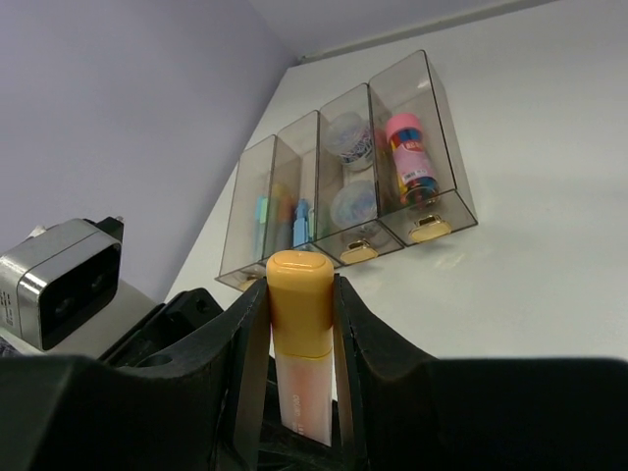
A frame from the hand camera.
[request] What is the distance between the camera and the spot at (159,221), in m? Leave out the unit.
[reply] 0.683
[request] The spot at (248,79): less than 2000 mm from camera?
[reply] Yes
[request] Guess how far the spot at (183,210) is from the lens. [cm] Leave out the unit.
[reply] 71.1
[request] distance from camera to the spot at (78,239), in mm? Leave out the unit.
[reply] 160
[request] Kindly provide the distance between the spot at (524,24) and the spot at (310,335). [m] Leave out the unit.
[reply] 0.495
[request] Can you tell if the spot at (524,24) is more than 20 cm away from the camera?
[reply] Yes
